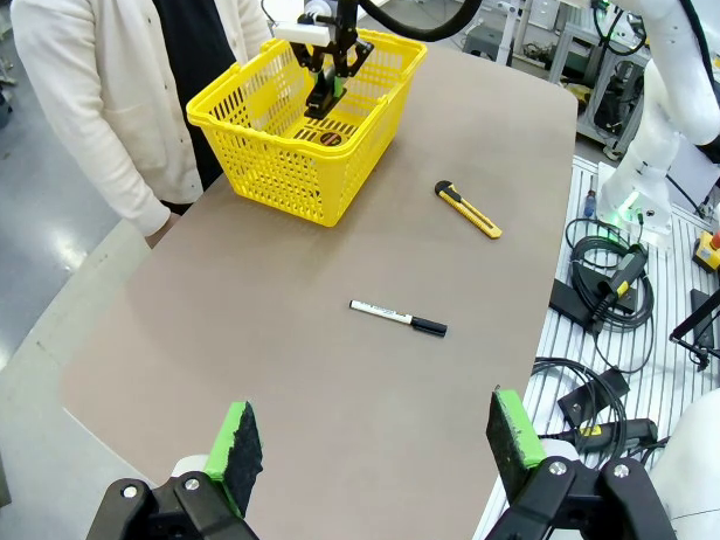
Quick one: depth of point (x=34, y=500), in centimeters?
Approx. 108.4 cm.

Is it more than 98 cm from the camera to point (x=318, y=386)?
Nope.

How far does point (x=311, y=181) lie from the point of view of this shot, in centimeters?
Approx. 55.9 cm.

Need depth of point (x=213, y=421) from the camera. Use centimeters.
Approx. 48.2 cm.

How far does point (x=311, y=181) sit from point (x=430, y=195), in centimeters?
Approx. 24.3 cm.

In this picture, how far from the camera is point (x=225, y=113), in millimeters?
Approx. 608 mm.

